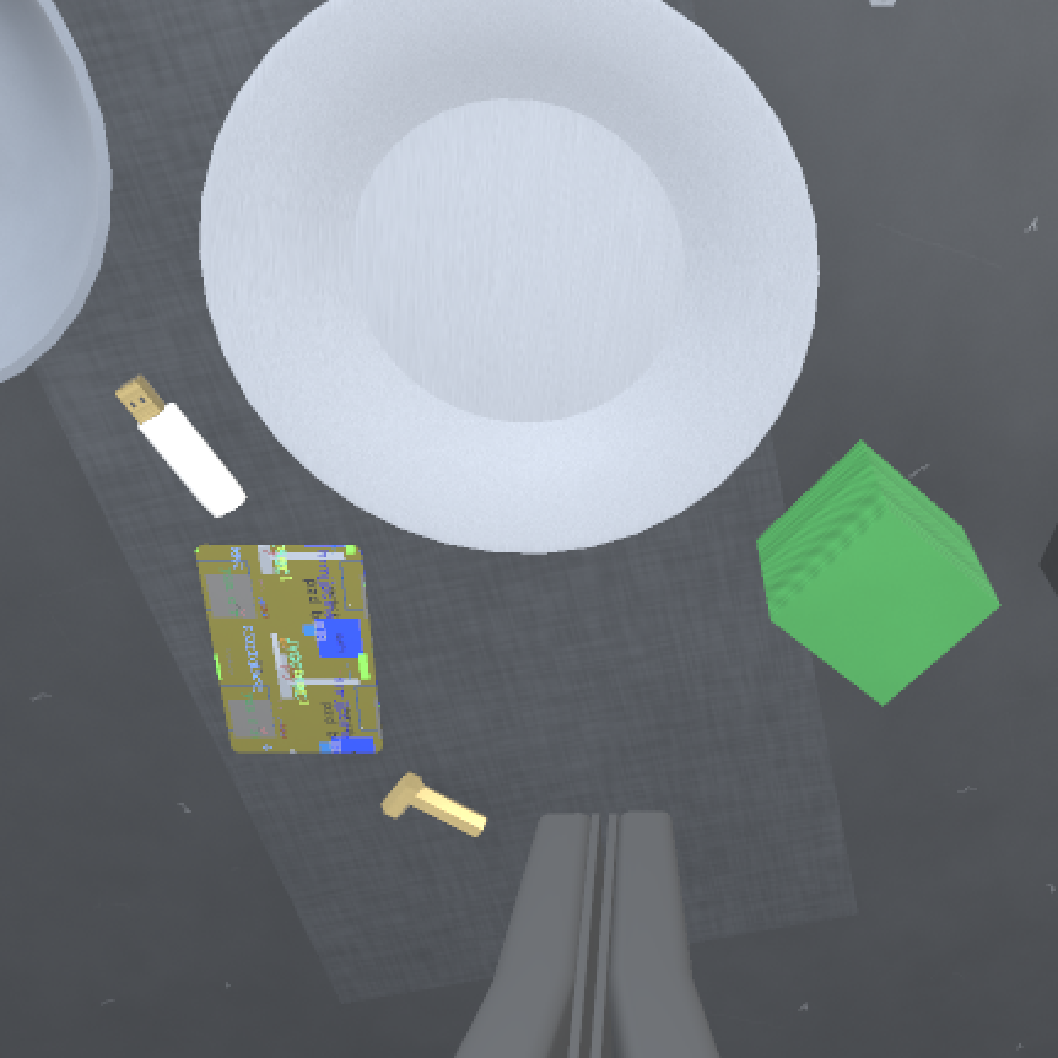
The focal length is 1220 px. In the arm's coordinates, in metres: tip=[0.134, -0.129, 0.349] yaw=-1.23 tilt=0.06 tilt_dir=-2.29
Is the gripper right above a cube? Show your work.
Cube: pixel (872, 575)
Going straight down, the gripper lands at: (624, 233)
Error right in the image ≈ 0.069 m
Error up in the image ≈ -0.091 m
Image right, in the arm's axes = (cos(yaw), sin(yaw)) = (cos(-1.23), sin(-1.23)) = (0.334, -0.942)
Image up, in the arm's axes = (-sin(yaw), cos(yaw)) = (0.942, 0.334)
Move = error right × image right + error up × image up = 0.069 × (0.334, -0.942) + (-0.091) × (0.942, 0.334) = (-0.063, -0.095) m
New position = tip + move = (0.134, -0.129) + (-0.063, -0.095) = (0.071, -0.224) m
Distance to move = √((-0.063)² + (-0.095)²) = 0.114 m
Lined up (within 0.02 m)? 0.114 ≥ 0.02, so no
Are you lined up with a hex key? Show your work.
Hex key: pixel (433, 806)
Going straight down, the gripper lands at: (624, 233)
Error right in the image ≈ -0.079 m
Error up in the image ≈ -0.209 m
Image right, in the arm's axes = (cos(yaw), sin(yaw)) = (cos(-1.23), sin(-1.23)) = (0.334, -0.942)
Image up, in the arm's axes = (-sin(yaw), cos(yaw)) = (0.942, 0.334)
Move = error right × image right + error up × image up = -0.079 × (0.334, -0.942) + (-0.209) × (0.942, 0.334) = (-0.223, 0.005) m
New position = tip + move = (0.134, -0.129) + (-0.223, 0.005) = (-0.089, -0.124) m
Distance to move = √((-0.223)² + 0.005²) = 0.223 m
Lined up (within 0.02 m)? 0.223 ≥ 0.02, so no
